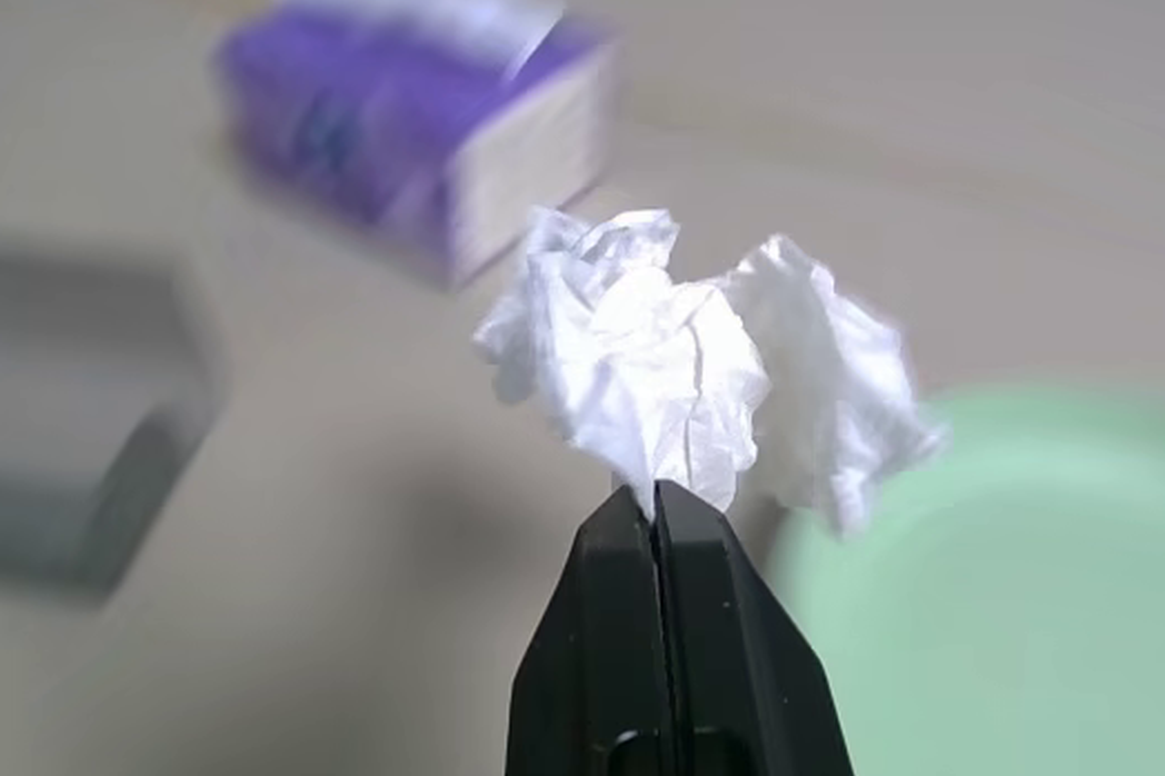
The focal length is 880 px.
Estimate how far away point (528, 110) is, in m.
0.315
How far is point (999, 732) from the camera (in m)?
0.211
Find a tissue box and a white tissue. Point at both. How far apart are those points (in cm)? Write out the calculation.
Tissue box: at (427, 147), depth ≈ 30.5 cm
White tissue: at (481, 14), depth ≈ 31.5 cm
Gap in the image plane ≈ 5.5 cm
Depth gap = 31.5 - 30.5 = 1.0 cm
Distance = √(gap in the image plane² + depth gap²) = √(5.5² + 1.0²) = 5.6 cm
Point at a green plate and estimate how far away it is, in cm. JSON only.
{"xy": [1059, 637], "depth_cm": 22.9}
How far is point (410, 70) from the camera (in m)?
0.306
